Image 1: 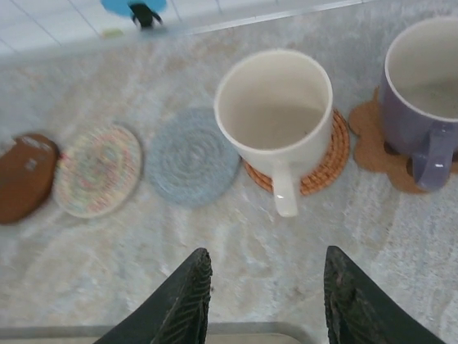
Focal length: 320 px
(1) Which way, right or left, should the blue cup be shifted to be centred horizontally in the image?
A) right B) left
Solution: B
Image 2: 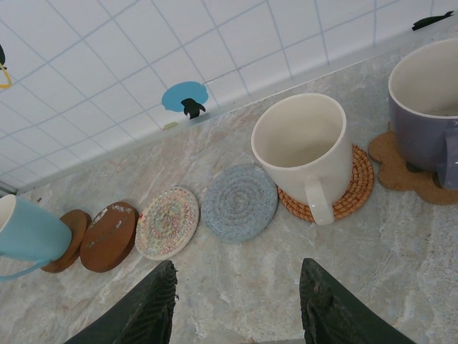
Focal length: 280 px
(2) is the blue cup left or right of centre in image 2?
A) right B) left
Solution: B
